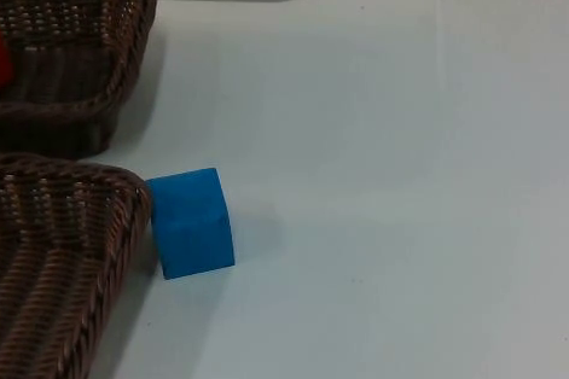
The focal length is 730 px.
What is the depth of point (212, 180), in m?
0.487
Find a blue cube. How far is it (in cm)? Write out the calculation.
Pixel: (190, 216)
Edges: (180, 174), (200, 271)
Span in pixels = sqrt((200 - 180)^2 + (271 - 174)^2) = 99 px
Actual span: about 6.6 cm
Distance from the camera = focal length * actual span / span in pixels = 730 * 6.6 / 99 = 48.7 cm
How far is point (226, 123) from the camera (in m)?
0.602
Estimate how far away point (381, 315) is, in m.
0.475
